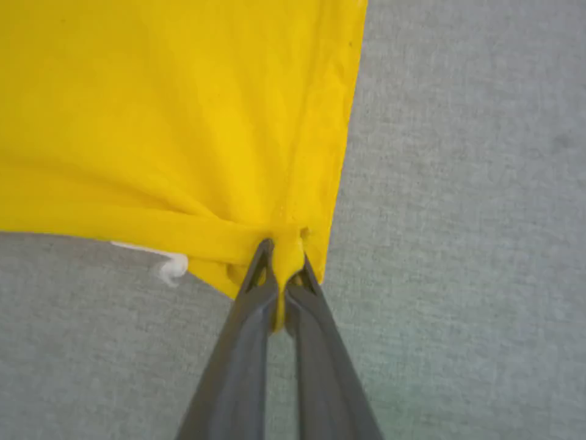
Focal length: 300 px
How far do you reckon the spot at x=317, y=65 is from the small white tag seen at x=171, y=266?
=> roughly 10.1 cm
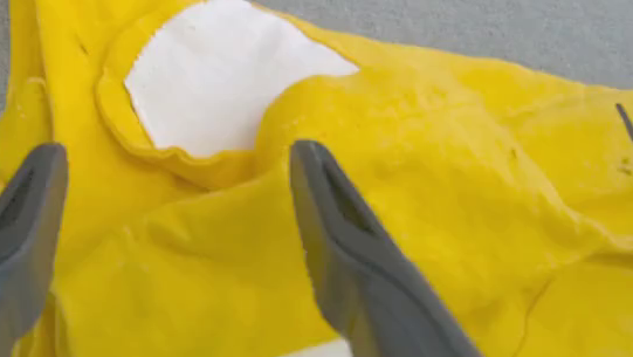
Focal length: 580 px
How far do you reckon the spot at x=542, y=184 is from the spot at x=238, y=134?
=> roughly 8.2 cm
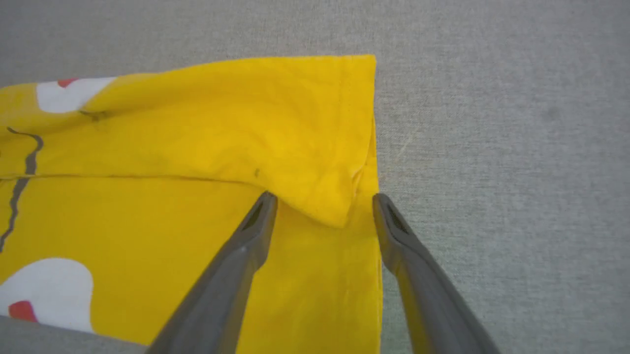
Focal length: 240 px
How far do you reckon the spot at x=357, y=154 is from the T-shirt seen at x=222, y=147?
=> roughly 7.2 cm
